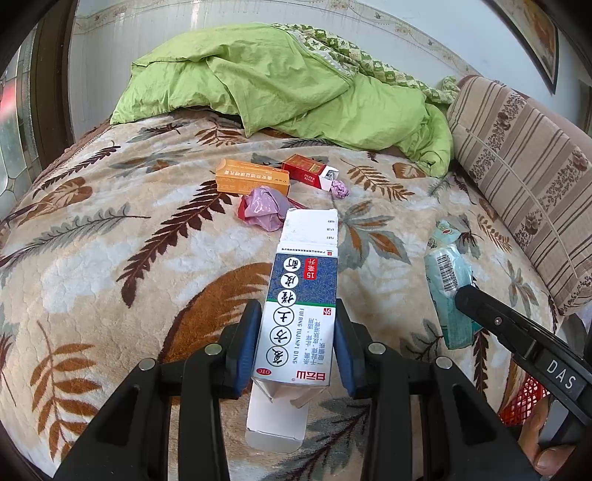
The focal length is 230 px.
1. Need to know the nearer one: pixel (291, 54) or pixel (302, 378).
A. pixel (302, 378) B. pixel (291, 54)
A.
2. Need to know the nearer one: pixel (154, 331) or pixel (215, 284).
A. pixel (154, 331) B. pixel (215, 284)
A.
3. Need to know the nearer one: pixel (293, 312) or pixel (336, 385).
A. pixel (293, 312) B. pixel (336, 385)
A.
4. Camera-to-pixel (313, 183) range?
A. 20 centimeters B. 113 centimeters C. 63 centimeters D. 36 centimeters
D.
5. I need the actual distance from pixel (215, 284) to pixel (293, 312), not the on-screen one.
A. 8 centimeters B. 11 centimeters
B.
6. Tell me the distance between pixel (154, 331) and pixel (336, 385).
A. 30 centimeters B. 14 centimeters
B.
